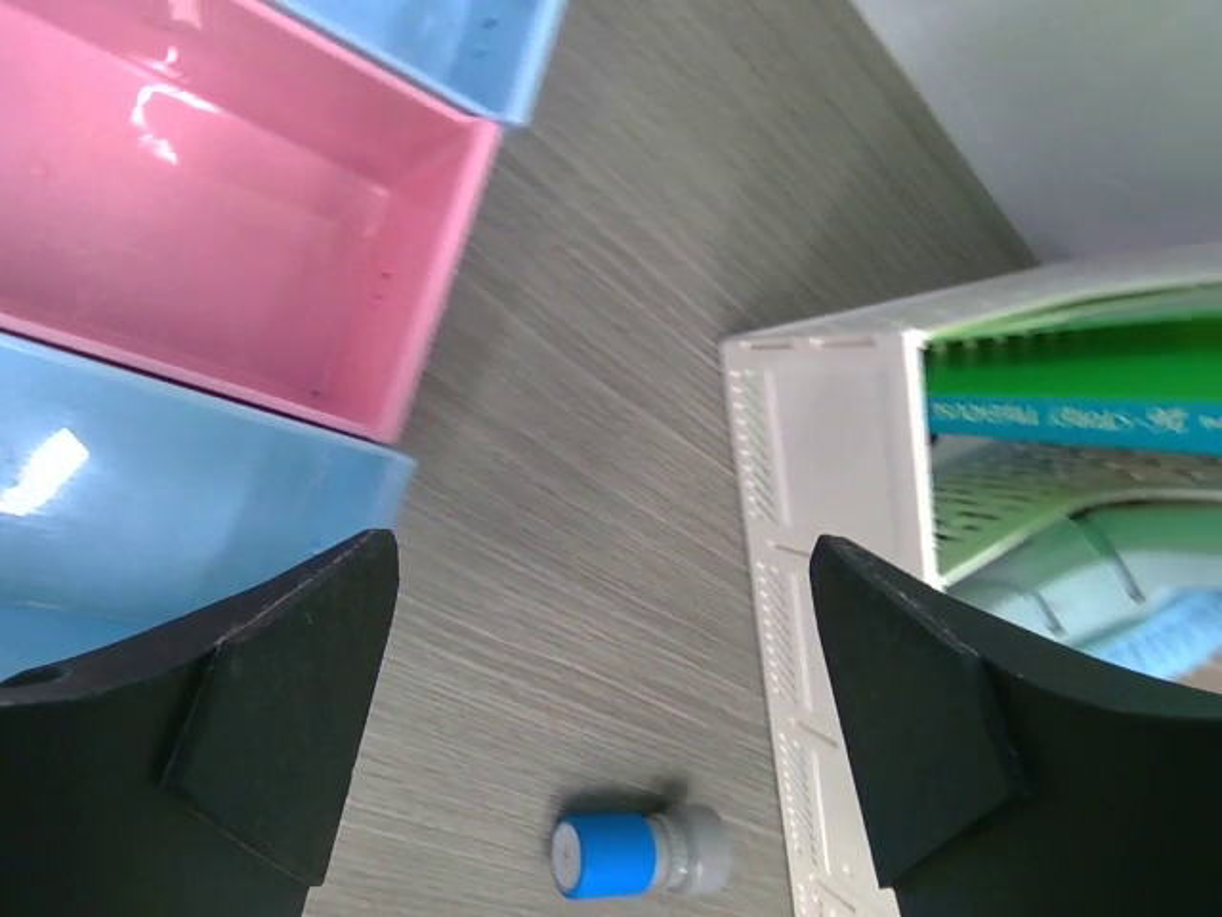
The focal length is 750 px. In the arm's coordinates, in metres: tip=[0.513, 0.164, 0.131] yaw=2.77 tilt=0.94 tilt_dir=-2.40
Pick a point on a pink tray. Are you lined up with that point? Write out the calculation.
Pink tray: pixel (235, 205)
Where the gripper would land if it went straight down: (433, 494)
Offset right in the image ≈ -0.057 m
Offset up in the image ≈ 0.083 m
Image right, in the arm's axes = (cos(yaw), sin(yaw)) = (cos(2.77), sin(2.77)) = (-0.932, 0.363)
Image up, in the arm's axes = (-sin(yaw), cos(yaw)) = (-0.363, -0.932)
Move = offset right × image right + offset up × image up = -0.057 × (-0.932, 0.363) + 0.083 × (-0.363, -0.932) = (0.023, -0.098) m
Target = tip + move = (0.513, 0.164) + (0.023, -0.098) = (0.536, 0.066) m
Distance to move = √(0.023² + (-0.098)²) = 0.101 m
Lined up (within 0.02 m)? 0.101 ≥ 0.02, so no
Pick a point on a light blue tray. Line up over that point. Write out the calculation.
Light blue tray: pixel (193, 488)
Where the gripper would land if it went straight down: (433, 494)
Offset right in the image ≈ -0.069 m
Offset up in the image ≈ 0.006 m
Image right, in the arm's axes = (cos(yaw), sin(yaw)) = (cos(2.77), sin(2.77)) = (-0.932, 0.363)
Image up, in the arm's axes = (-sin(yaw), cos(yaw)) = (-0.363, -0.932)
Move = offset right × image right + offset up × image up = -0.069 × (-0.932, 0.363) + 0.006 × (-0.363, -0.932) = (0.062, -0.031) m
Target = tip + move = (0.513, 0.164) + (0.062, -0.031) = (0.575, 0.133) m
Distance to move = √(0.062² + (-0.031)²) = 0.069 m
Lined up before moving (within 0.02 m)? 0.069 ≥ 0.02, so no
